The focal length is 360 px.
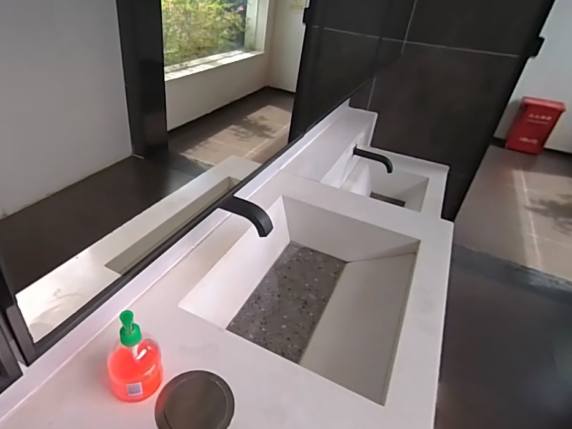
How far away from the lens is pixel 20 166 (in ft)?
6.186

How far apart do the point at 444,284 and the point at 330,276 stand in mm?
323

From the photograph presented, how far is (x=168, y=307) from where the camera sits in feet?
2.440

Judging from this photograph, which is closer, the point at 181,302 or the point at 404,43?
the point at 181,302

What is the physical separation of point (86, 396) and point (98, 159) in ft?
7.192

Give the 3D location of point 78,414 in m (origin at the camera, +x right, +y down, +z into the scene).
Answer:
(-0.322, 0.311, 0.534)

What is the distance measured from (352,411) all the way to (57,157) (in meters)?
2.207

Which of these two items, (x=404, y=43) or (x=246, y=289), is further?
(x=404, y=43)

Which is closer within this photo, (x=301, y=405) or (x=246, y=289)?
(x=301, y=405)

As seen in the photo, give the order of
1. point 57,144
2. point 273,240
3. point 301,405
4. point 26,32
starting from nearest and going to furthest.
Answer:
point 301,405 → point 273,240 → point 26,32 → point 57,144

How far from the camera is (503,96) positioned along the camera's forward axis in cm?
181.0

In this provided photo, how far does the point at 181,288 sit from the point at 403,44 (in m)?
1.667

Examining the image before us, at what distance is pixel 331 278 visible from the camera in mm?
1130

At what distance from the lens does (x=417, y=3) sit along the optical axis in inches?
71.07

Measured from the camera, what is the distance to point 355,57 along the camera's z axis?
5.890ft

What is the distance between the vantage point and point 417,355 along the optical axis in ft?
2.374

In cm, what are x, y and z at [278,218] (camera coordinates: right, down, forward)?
(-2.6, 1.4, 118.2)

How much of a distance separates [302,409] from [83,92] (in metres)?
2.253

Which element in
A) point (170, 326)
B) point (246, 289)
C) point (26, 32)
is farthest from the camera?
point (26, 32)

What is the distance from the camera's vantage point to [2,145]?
1751 millimetres

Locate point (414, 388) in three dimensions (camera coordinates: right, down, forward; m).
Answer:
(0.225, 0.311, 0.671)

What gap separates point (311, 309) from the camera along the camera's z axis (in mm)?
1011

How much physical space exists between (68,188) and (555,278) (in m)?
3.050
